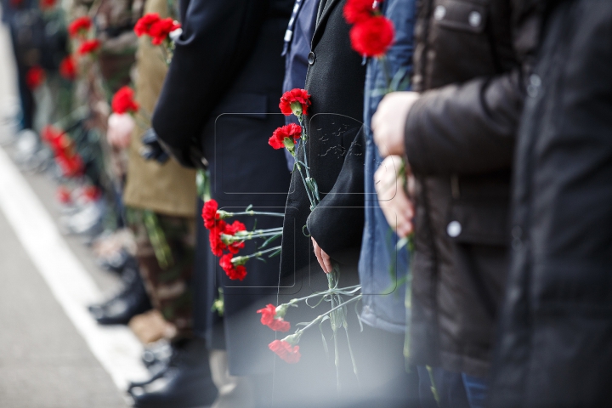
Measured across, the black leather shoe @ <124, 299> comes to ten centimetres.
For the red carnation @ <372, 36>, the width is six centimetres.
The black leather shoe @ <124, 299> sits three hundred sixty-one centimetres from the camera.
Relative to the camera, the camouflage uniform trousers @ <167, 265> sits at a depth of three hundred nine centimetres.
